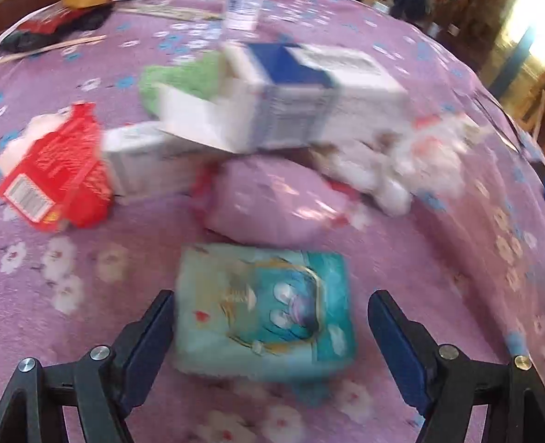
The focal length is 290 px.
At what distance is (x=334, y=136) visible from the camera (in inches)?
5.22

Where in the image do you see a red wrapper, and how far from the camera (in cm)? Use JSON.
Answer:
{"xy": [55, 173], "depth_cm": 13.9}

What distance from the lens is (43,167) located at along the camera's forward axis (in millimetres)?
132

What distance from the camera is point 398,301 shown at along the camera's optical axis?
0.149m

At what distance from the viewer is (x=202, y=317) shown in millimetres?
110

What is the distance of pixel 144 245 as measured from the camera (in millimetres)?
140

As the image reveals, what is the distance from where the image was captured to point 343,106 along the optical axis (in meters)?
0.116

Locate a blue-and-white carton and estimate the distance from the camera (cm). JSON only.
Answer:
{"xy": [300, 99], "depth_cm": 10.3}

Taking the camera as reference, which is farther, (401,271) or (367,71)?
(401,271)

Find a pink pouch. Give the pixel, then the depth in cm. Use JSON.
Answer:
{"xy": [273, 201], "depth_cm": 12.7}

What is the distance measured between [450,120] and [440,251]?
0.120 m

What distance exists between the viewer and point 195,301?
0.372 ft

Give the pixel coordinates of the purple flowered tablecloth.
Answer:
(0, 326)

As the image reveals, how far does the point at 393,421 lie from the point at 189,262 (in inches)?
5.08

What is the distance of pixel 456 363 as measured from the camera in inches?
2.44

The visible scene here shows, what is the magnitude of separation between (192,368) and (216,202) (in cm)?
7.4

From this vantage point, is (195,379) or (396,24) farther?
(396,24)

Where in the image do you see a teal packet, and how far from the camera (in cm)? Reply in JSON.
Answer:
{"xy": [266, 317], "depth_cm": 11.5}

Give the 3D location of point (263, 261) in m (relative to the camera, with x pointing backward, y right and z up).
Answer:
(-0.128, -0.004, -0.018)

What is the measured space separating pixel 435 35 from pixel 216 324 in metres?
3.599

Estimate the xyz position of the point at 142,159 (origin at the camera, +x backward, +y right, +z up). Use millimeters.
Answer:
(-123, -62, 29)

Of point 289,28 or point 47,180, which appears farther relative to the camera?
point 289,28
